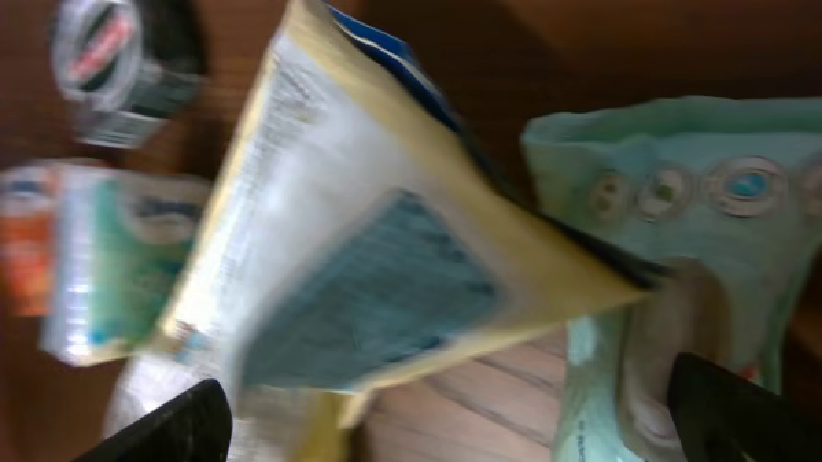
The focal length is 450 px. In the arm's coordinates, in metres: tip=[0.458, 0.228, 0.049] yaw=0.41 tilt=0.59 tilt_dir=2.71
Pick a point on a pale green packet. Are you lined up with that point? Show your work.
Pale green packet: pixel (129, 213)
Going straight down, the gripper lands at: (507, 350)
Error right in the picture ≈ -0.136 m
Error up in the picture ≈ 0.046 m
Picture right, in the arm's axes = (cos(yaw), sin(yaw)) = (cos(0.41), sin(0.41)) = (0.917, 0.399)
Picture up, in the arm's axes = (-sin(yaw), cos(yaw)) = (-0.399, 0.917)
Move = error right · picture right + error up · picture up = -0.136 · (0.917, 0.399) + 0.046 · (-0.399, 0.917) = (-0.143, -0.012) m
New position = tip + move = (0.458, 0.228) + (-0.143, -0.012) = (0.315, 0.216) m
Distance to move = √((-0.143)² + (-0.012)²) = 0.144 m
Lined up (within 0.02 m)? 0.144 ≥ 0.02, so no
